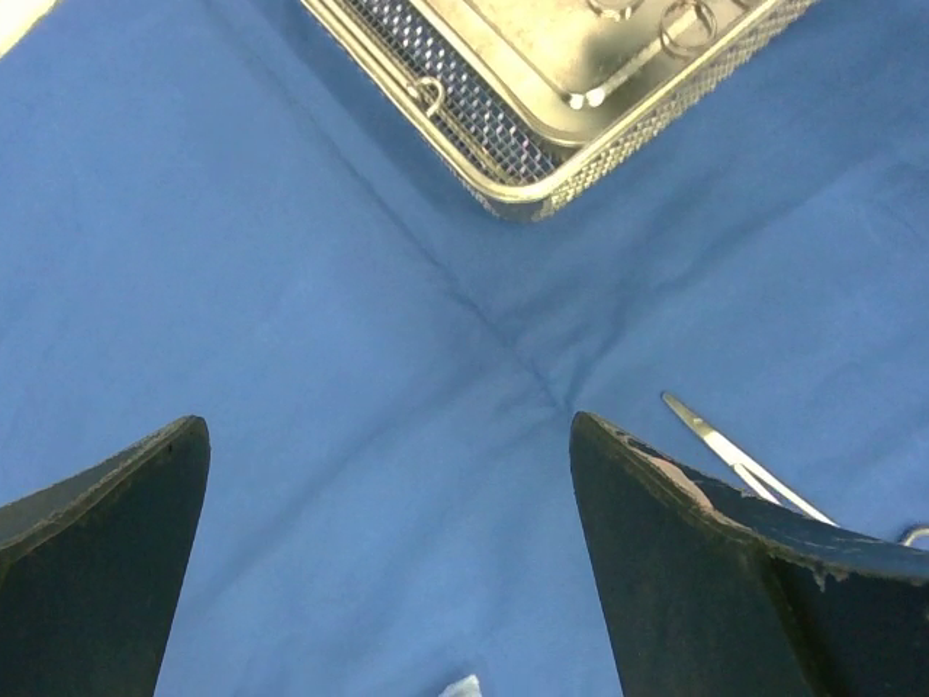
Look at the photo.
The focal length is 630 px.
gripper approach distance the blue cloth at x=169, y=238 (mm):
212
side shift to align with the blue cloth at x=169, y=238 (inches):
left: 5
